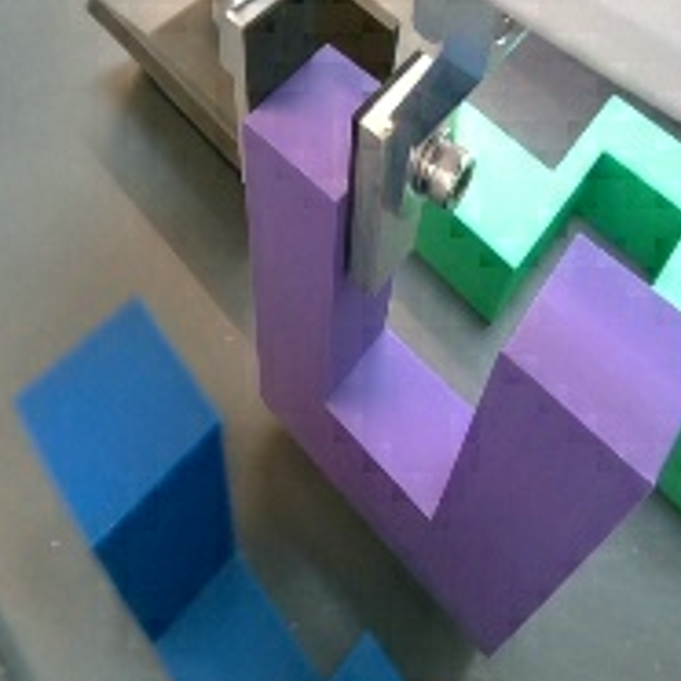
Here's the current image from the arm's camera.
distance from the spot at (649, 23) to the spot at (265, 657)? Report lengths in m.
They're about 0.139 m apart.
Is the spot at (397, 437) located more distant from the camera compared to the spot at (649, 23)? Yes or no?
yes
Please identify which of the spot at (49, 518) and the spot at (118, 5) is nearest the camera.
The spot at (49, 518) sits closer.
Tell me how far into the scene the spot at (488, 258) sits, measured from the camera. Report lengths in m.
Its depth is about 0.233 m.
